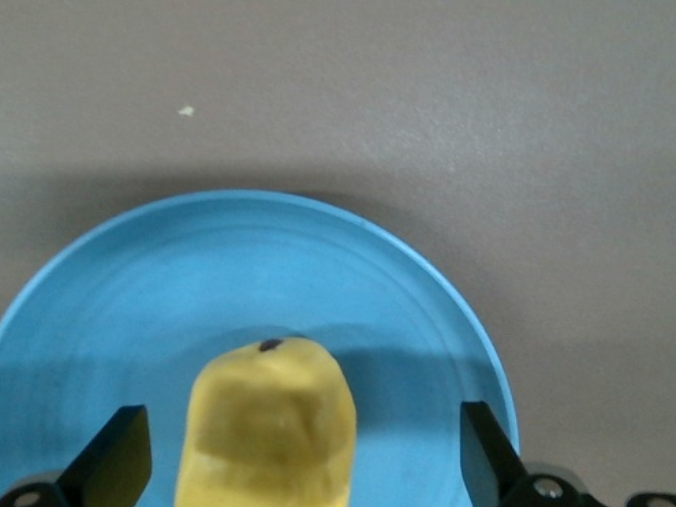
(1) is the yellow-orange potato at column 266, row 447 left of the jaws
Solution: Yes
